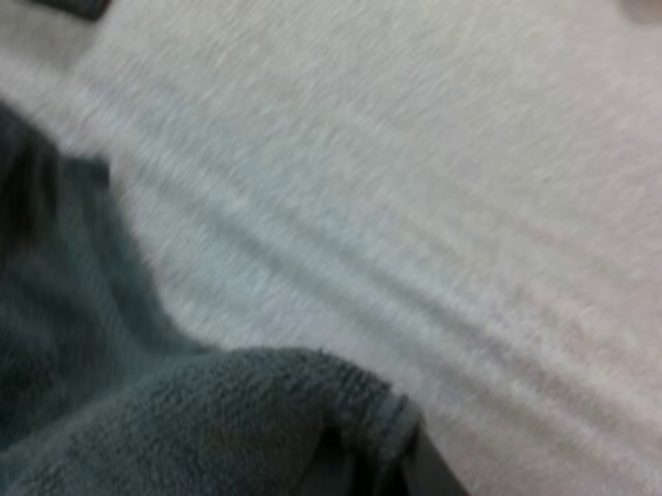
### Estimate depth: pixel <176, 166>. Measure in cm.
Close to 42.9 cm.

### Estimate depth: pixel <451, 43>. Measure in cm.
Close to 46.4 cm.

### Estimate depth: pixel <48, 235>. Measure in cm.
Close to 40.7 cm.

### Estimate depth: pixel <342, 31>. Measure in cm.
Close to 46.4 cm.

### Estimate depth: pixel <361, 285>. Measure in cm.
Close to 41.2 cm.

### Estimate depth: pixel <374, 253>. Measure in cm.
Close to 41.8 cm.

